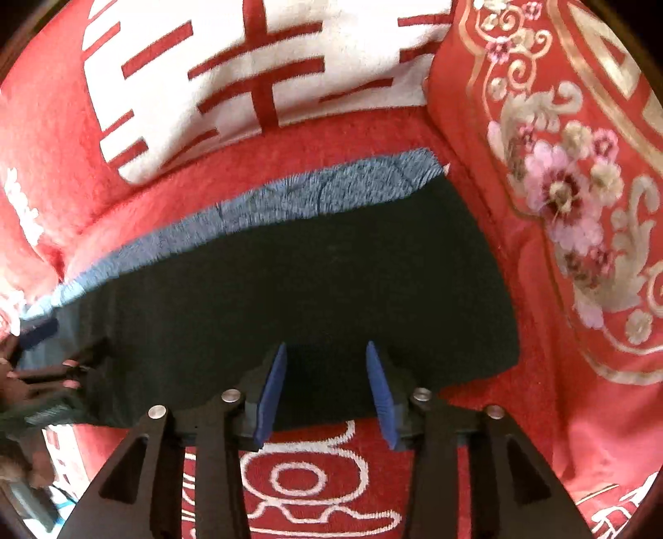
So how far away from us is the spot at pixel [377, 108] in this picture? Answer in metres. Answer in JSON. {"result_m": 0.215}
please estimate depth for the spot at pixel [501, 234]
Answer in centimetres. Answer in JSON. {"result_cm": 14.0}
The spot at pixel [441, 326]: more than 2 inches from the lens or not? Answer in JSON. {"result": true}
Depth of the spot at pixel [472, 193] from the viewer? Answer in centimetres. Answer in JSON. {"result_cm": 15.9}
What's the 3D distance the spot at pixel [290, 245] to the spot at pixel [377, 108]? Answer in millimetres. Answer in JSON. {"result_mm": 186}
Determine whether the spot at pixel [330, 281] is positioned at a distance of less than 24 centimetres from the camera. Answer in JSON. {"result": true}
